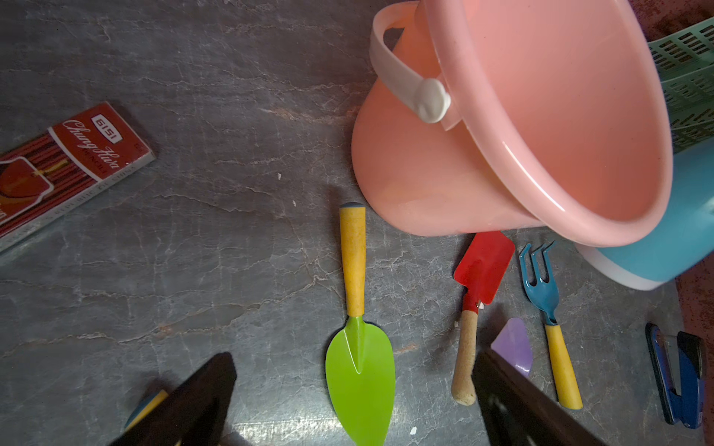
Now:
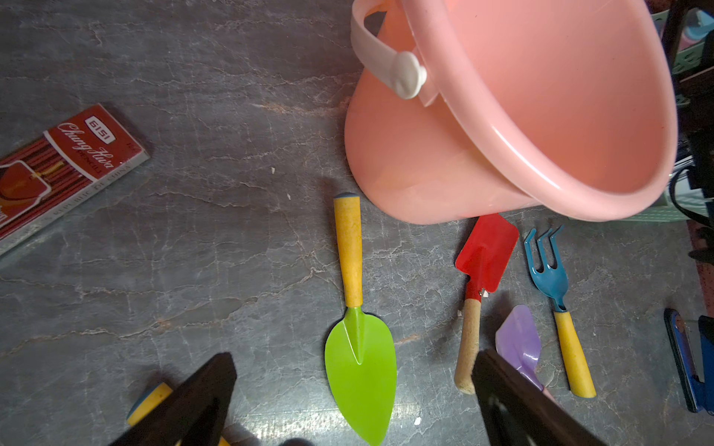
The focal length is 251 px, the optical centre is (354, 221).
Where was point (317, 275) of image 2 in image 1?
[319, 283]
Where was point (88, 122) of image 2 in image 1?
[95, 120]
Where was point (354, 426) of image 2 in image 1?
[352, 435]
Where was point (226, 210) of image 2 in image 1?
[231, 214]
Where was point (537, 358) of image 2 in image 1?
[528, 370]
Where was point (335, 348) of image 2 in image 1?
[335, 357]
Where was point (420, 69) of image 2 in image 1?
[445, 96]
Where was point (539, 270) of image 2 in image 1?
[532, 283]
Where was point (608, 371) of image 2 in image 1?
[594, 383]
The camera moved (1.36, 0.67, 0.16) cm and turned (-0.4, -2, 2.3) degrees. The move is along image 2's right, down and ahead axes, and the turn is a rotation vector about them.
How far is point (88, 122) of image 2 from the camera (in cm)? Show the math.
In image 1: (95, 120)
Lens distortion: small
Corrected for the turn = (95, 120) rotated by (0.4, 2, -2.3) degrees = (108, 131)
Parallax in x = 108 - 88 = 20 px
Pixels from centre = 108 - 354 = -246 px
Depth = (focal length * move right - pixels from centre * move ahead) / parallax = (251 * 1.36 - (-246) * 0.16) / 20 = (341.36 - (-39.36)) / 20 = 380.72 / 20 = 19.0 cm
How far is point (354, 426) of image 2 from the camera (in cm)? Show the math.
In image 1: (352, 435)
Lens distortion: small, but non-square pixels can throw off triangulation
Depth: about 23.0 cm
